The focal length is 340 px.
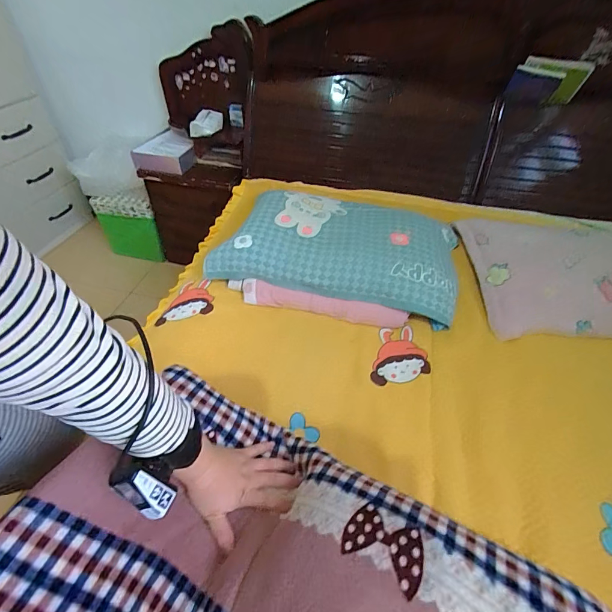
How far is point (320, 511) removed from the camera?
386mm

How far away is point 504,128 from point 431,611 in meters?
1.490

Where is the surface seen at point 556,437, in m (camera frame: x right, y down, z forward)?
(0.507, 0.266, 0.693)

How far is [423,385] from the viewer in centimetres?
78.9

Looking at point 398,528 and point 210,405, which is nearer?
point 398,528

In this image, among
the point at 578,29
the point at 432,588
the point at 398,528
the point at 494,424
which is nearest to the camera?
the point at 432,588

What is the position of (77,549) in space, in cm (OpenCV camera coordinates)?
(-23.7, 25.2, 35.5)

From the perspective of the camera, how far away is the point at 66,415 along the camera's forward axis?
0.289 m

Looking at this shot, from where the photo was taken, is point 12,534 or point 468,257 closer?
point 12,534

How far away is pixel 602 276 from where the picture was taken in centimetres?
95.1

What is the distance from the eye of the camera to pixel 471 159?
4.378 feet

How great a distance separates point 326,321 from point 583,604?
2.200 ft

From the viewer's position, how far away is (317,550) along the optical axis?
35.4 centimetres

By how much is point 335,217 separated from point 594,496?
2.801ft

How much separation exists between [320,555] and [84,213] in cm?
177.2

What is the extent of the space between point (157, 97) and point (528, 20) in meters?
1.412

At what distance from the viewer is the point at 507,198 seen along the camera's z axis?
4.233 ft

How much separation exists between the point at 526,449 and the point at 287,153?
1.253 m

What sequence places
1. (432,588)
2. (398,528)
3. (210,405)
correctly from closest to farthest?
(432,588) → (398,528) → (210,405)

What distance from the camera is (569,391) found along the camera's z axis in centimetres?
75.9

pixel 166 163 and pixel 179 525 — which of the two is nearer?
pixel 179 525

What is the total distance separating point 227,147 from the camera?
1402mm

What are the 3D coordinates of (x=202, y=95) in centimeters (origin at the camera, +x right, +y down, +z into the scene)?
(-41.4, -84.2, 136.8)
